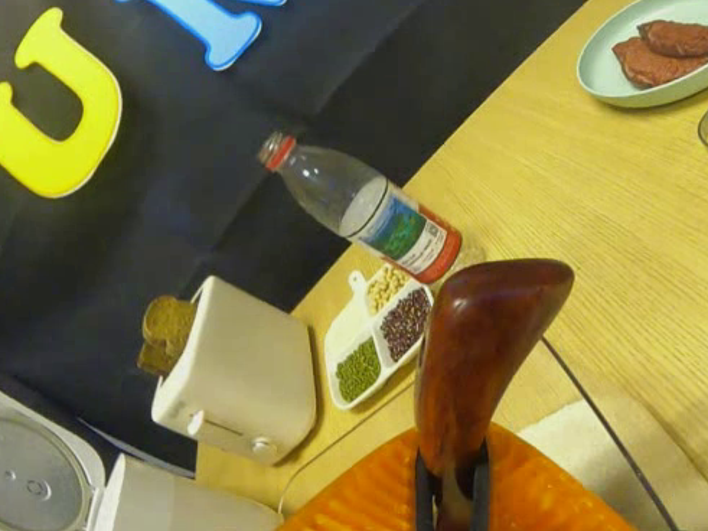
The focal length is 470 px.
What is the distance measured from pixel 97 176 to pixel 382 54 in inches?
22.91

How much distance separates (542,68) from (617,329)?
1.539ft

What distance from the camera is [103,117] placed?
2.333 feet

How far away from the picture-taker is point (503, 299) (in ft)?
0.282

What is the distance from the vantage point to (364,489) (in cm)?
10.3

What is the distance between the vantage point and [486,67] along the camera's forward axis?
0.693 metres

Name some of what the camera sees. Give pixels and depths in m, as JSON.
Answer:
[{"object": "plate", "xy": [610, 74], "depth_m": 0.397}, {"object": "table", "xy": [675, 326], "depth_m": 0.232}, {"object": "spoon", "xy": [475, 354], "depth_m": 0.091}, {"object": "toaster", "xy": [237, 387], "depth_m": 0.471}, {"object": "bottle", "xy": [364, 205], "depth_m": 0.373}]

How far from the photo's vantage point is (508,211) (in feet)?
1.464

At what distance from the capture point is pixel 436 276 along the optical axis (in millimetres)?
415

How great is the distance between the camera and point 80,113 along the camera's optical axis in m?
0.701

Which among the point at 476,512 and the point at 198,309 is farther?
the point at 198,309

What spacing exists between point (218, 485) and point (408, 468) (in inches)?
28.00

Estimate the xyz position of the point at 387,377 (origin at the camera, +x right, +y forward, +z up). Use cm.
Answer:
(2.9, 44.3, -12.4)

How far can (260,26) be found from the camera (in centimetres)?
66.4

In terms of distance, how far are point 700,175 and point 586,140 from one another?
0.151 m

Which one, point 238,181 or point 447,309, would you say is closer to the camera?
point 447,309

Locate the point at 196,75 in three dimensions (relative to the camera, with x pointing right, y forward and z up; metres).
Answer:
(-0.284, 0.702, 0.352)

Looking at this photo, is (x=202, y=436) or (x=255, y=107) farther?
(x=255, y=107)
